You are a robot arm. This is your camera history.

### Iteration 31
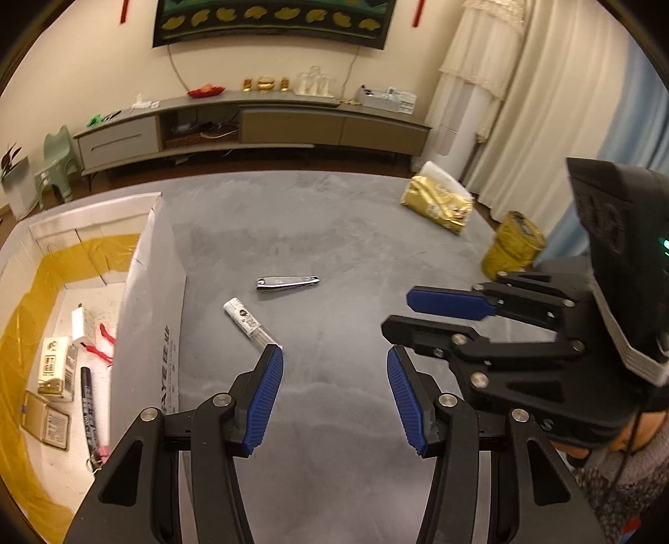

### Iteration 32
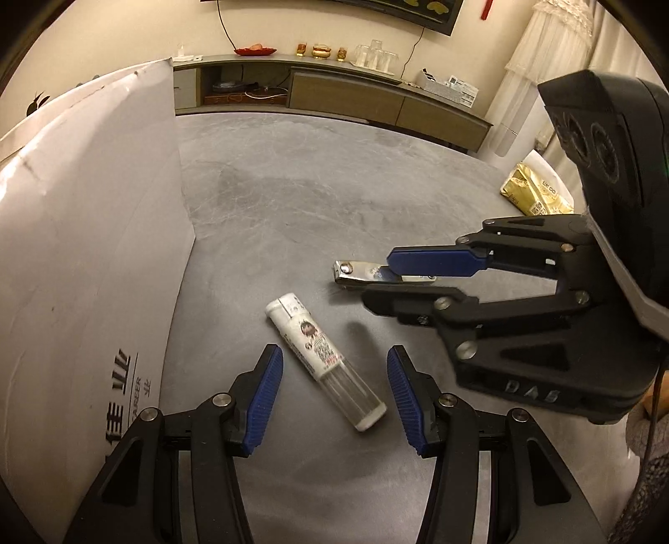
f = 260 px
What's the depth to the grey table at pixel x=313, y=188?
Approx. 21.7 cm
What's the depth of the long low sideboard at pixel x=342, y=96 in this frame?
Approx. 102.2 cm
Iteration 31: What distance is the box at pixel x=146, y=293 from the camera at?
Approx. 15.3 cm
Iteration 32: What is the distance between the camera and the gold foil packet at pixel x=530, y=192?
Approx. 27.8 cm
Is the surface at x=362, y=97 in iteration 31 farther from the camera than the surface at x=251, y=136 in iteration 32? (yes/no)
Yes
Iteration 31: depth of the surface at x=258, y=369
Approx. 9.5 cm
